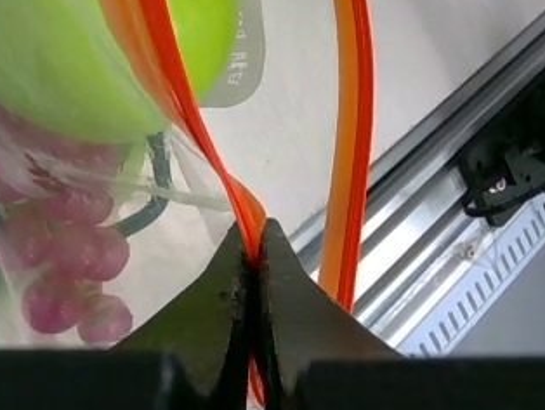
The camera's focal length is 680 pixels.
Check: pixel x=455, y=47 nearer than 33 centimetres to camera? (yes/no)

no

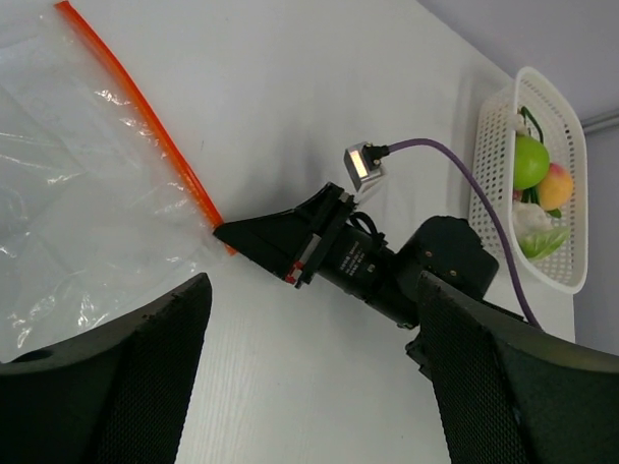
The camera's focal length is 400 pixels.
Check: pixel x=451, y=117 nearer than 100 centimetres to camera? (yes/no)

yes

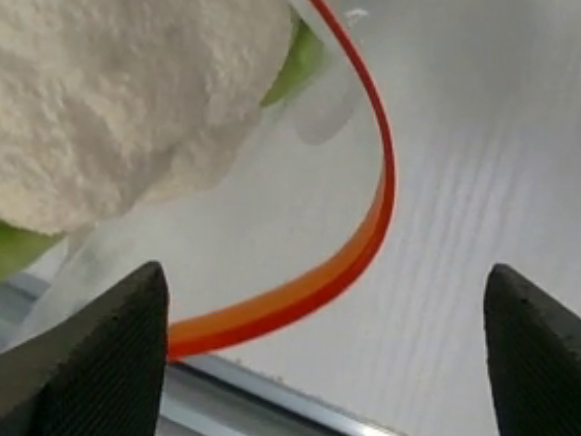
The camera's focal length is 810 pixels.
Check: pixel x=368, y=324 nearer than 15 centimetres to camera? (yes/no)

no

